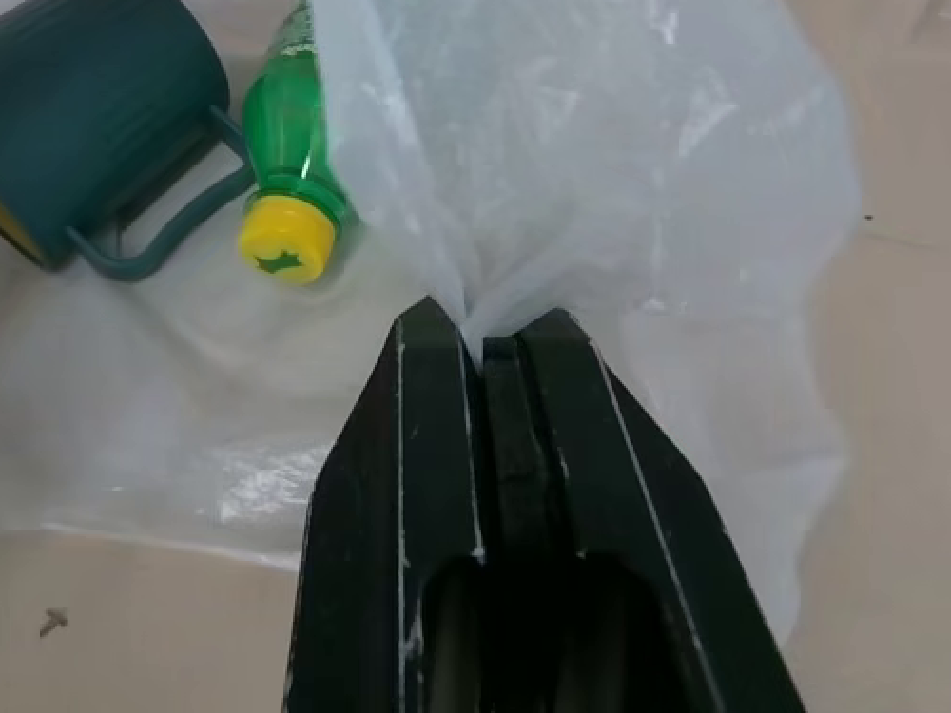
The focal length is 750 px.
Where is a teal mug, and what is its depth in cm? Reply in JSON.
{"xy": [65, 107], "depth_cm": 23.6}
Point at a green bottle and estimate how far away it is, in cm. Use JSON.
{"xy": [295, 124], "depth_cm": 23.1}
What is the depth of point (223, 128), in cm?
27.5
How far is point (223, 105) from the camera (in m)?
0.277
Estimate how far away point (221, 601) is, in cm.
19.2
